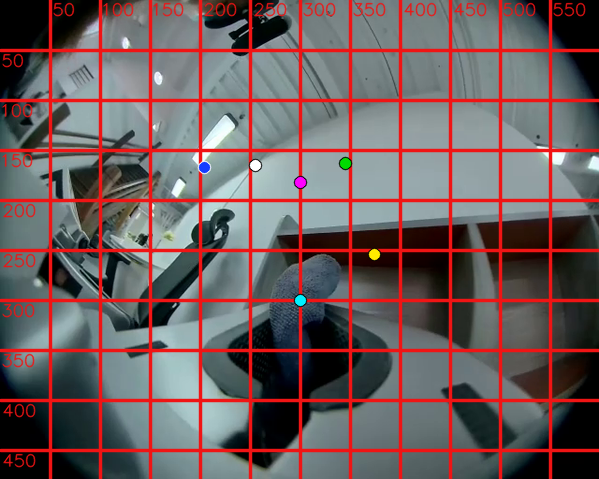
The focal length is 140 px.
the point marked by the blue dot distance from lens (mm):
2254
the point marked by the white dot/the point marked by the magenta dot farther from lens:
point marked by the white dot
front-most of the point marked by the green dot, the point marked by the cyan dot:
point marked by the cyan dot
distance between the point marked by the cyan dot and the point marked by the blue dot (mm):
3145
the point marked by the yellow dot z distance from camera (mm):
229
